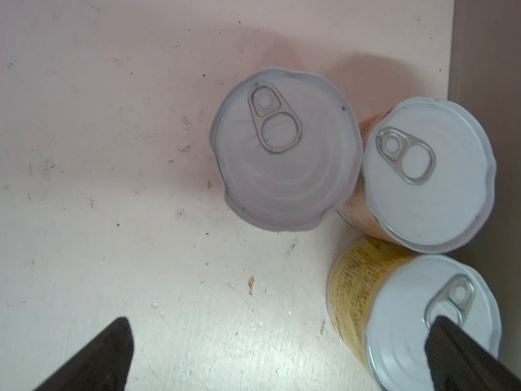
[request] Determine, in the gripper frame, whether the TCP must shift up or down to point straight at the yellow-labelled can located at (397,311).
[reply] In the tool frame, the vertical direction toward the yellow-labelled can located at (397,311) is down.
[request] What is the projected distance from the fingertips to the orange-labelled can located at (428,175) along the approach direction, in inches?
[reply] The orange-labelled can located at (428,175) is 2.9 inches ahead.
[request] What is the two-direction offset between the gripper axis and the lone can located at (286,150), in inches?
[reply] To line the gripper up with the lone can located at (286,150) in its own frame, it should move 0.2 inches to the right and 1.2 inches up.
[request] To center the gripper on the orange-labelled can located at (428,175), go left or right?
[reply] Should be right.
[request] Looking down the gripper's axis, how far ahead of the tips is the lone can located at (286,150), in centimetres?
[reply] The lone can located at (286,150) is 7.0 centimetres ahead.
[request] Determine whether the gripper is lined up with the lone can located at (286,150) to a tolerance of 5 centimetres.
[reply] yes
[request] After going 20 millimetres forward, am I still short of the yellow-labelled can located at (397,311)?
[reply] yes
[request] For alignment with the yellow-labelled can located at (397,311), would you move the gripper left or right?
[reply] Hmm, right.
